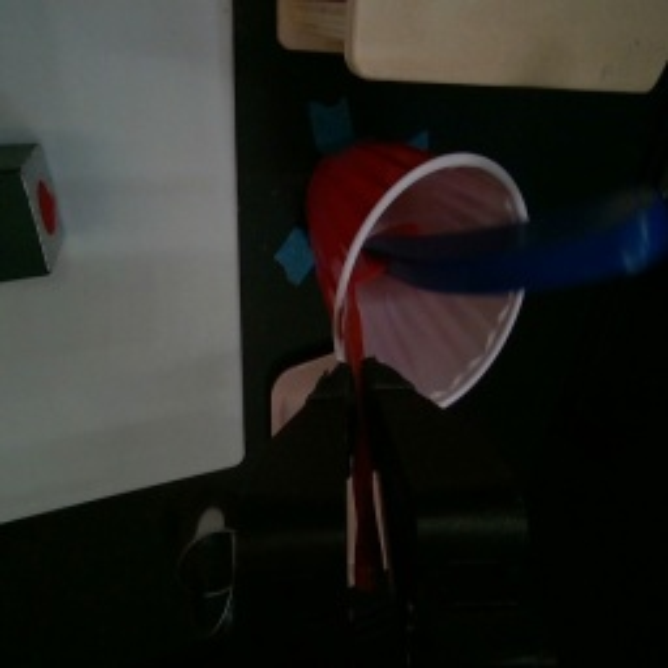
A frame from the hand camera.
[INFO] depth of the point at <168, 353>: 271 mm
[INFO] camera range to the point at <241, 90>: 226 mm
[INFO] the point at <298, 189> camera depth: 260 mm
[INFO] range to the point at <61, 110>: 200 mm
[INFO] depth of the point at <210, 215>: 246 mm
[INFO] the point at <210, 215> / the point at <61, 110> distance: 81 mm
